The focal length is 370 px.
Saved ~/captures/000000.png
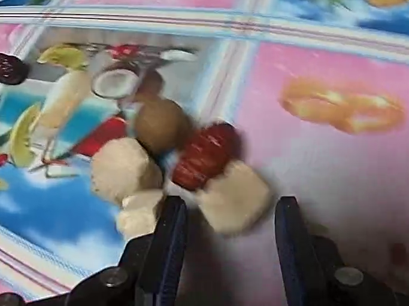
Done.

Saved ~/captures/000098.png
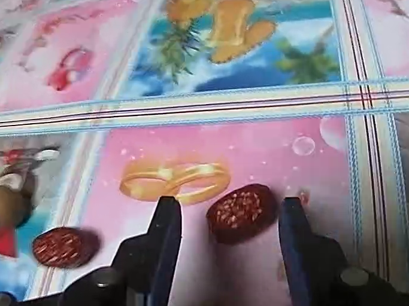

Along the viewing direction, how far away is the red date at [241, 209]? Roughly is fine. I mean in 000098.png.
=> 140 millimeters
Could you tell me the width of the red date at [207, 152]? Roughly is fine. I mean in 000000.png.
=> 18 millimeters
